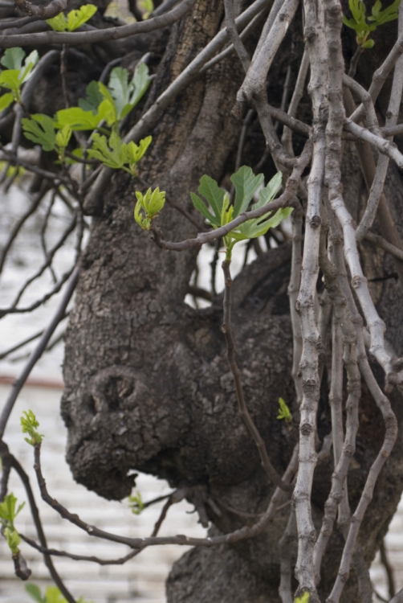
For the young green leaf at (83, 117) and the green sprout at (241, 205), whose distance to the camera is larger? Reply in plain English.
Comparing the green sprout at (241, 205) and the young green leaf at (83, 117), the more distant object is the young green leaf.
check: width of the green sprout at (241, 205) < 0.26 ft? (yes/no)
No.
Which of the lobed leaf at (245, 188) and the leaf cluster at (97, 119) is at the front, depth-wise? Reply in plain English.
Of the lobed leaf at (245, 188) and the leaf cluster at (97, 119), the one in front from the camera's view is the lobed leaf.
